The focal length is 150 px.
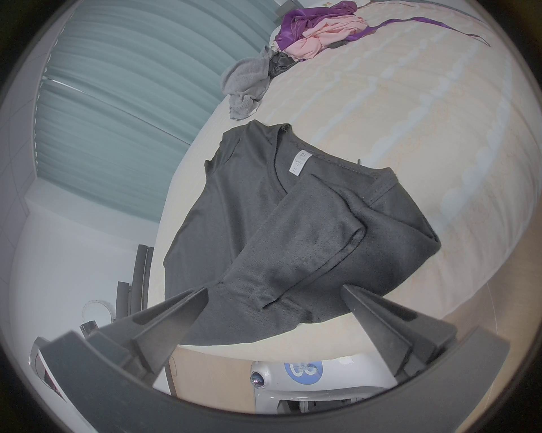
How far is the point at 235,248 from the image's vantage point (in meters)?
0.18

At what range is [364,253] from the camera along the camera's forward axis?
8.9cm

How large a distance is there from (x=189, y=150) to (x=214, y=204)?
109.8 centimetres

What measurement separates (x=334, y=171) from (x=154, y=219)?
2.88m

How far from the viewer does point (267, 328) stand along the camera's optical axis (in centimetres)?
11.9

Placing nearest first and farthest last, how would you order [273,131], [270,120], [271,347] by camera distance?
[271,347] < [273,131] < [270,120]

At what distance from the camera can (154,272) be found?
2.144 feet

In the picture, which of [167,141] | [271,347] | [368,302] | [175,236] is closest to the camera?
[368,302]

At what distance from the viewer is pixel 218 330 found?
163 millimetres

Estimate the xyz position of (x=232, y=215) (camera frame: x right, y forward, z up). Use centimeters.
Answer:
(-5.6, 21.5, 0.2)

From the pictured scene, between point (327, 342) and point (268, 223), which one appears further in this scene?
point (268, 223)

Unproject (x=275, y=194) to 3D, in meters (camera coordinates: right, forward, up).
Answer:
(0.006, 0.177, 0.027)

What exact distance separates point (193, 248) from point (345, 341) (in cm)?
32.3

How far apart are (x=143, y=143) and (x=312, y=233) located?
199.5 cm

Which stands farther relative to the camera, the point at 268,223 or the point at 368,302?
the point at 268,223

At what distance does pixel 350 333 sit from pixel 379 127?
0.605ft

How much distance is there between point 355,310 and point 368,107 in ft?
0.65

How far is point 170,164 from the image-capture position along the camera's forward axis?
150.7cm

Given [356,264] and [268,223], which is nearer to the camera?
[356,264]

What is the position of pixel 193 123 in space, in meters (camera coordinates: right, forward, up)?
(-0.801, 1.249, 0.967)

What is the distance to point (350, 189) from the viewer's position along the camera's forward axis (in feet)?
0.37

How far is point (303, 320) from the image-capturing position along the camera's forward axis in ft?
0.34

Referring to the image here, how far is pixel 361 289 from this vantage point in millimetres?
77
